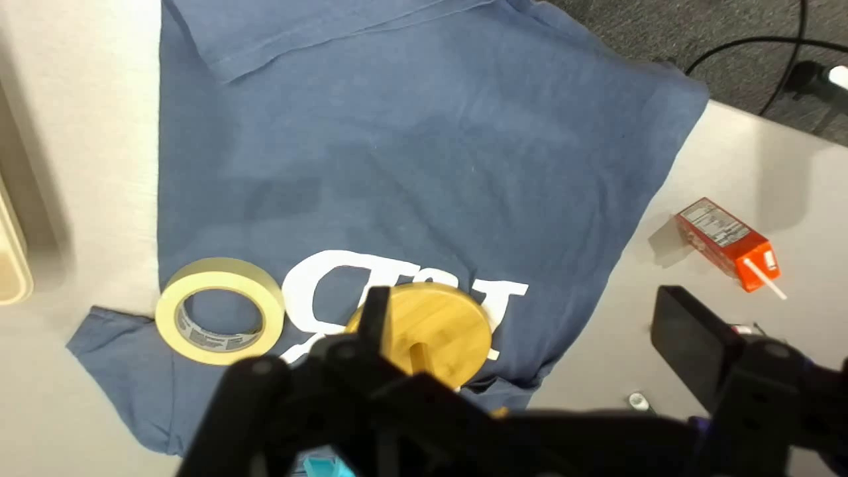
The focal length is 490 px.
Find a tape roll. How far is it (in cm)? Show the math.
Location: (210, 273)
Endpoints: (156, 306), (283, 316)
Apparent size = √((283 − 156)² + (316 − 306)²) = 127 px
True size ≈ 11.3 cm
Depth = focal length × true size ÷ apparent size = 490 × 11.3 ÷ 127 = 43.6 cm
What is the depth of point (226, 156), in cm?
40.8
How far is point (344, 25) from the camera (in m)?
0.362
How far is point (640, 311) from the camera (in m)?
0.554
